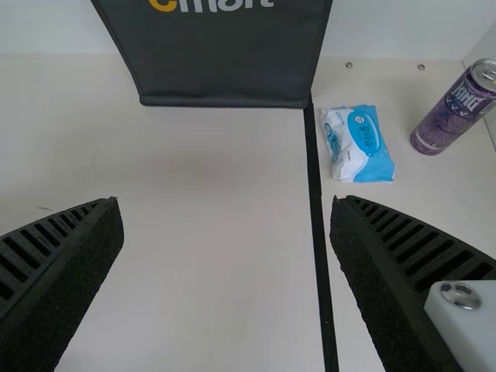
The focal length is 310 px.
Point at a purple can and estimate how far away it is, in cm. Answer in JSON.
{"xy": [457, 108], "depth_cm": 40.5}
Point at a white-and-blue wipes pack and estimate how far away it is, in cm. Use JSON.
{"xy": [360, 143], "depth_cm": 44.5}
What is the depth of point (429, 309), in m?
0.063
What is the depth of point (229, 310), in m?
0.398
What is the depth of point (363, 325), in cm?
39.1
